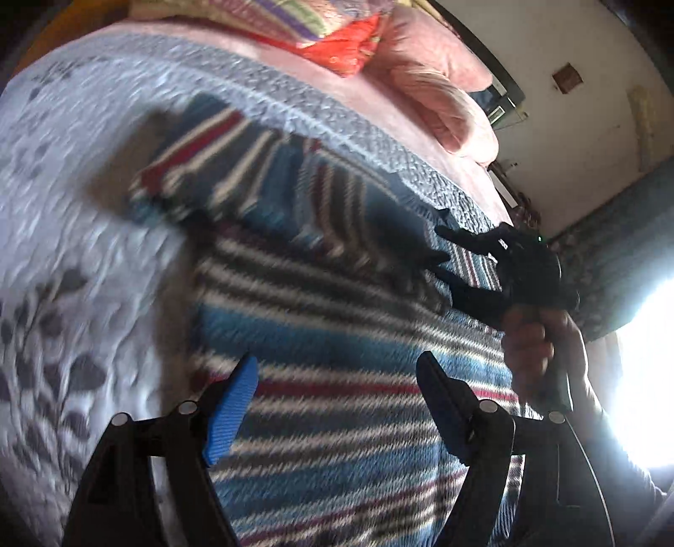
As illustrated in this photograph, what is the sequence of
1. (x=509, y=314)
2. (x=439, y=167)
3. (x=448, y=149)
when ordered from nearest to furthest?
(x=509, y=314), (x=439, y=167), (x=448, y=149)

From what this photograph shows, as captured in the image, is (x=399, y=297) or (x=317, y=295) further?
(x=399, y=297)

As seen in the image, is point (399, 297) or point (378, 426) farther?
point (399, 297)

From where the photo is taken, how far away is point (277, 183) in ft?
0.701

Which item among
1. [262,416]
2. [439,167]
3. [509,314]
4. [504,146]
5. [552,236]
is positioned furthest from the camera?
[552,236]

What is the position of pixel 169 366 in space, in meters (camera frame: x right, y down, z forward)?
(-0.100, 0.048, 0.126)

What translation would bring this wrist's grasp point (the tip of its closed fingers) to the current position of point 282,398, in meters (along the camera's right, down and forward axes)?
(-0.034, 0.036, 0.020)

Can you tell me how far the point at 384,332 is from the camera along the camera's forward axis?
225 millimetres

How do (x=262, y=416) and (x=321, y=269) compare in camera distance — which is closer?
(x=262, y=416)

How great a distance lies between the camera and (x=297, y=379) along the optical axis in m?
0.162

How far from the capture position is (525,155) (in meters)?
1.455

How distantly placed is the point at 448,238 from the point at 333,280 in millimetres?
130

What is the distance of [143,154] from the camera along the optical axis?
158mm

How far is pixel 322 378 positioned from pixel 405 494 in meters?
0.143

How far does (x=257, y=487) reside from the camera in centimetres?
11.8

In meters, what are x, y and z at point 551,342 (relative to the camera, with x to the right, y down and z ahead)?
(0.203, 0.053, 0.177)

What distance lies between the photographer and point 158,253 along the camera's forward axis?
0.479ft

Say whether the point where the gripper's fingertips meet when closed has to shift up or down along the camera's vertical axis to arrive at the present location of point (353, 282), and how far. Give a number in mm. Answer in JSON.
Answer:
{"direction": "up", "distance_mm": 39}

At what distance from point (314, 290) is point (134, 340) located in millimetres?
135

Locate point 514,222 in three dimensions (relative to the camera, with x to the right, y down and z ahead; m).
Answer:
(1.514, -0.544, 1.766)

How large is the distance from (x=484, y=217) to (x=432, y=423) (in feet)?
1.910

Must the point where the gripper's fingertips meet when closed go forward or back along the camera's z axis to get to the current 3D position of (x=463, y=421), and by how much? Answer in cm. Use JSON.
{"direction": "back", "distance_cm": 6.1}

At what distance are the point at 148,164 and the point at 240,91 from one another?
19.2 cm

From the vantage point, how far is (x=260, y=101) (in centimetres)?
27.4

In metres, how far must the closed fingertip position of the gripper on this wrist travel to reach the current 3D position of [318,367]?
0.051

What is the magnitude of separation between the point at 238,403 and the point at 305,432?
85 mm

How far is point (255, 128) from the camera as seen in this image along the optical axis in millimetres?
235
